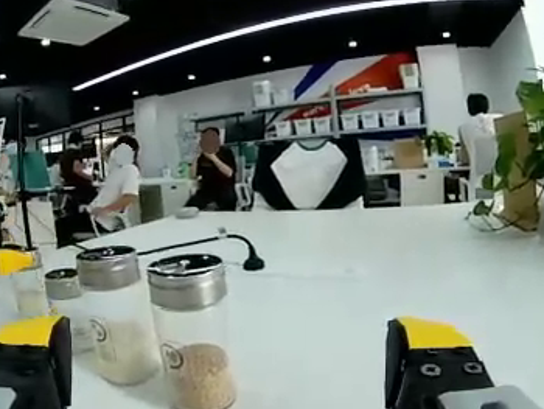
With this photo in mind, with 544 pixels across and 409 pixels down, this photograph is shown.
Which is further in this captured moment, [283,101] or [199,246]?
[283,101]

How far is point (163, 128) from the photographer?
216.97 inches

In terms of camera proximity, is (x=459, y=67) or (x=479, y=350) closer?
(x=479, y=350)

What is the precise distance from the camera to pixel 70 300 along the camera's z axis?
27.2 cm

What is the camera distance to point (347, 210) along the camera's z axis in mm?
1070

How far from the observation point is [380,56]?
475.5 cm

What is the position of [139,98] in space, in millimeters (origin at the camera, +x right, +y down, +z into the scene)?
(-2368, -1894, 5330)

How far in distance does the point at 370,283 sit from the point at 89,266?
0.37 meters

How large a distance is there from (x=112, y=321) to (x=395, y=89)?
17.223 feet

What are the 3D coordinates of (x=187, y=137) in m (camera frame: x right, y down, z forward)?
(-1.500, -1.188, 5.616)

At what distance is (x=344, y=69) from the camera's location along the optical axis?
5.01m

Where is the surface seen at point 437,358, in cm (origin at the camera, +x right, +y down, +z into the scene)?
(5.0, 4.6, 8.1)

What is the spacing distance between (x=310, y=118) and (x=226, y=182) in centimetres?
238.3

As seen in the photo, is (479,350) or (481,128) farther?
(481,128)

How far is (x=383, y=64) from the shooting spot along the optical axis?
15.592 ft

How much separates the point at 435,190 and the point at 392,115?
94.81 inches

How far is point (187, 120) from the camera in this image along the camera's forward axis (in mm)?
5581

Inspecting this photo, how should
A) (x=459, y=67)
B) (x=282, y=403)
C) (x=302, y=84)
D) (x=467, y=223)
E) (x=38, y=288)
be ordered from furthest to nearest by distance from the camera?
(x=302, y=84)
(x=459, y=67)
(x=467, y=223)
(x=38, y=288)
(x=282, y=403)

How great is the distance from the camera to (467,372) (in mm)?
70

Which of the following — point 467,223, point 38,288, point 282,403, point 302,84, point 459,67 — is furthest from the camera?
point 302,84

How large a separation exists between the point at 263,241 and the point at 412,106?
470.3 cm

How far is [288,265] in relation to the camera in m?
0.58

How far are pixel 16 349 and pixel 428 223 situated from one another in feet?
2.79
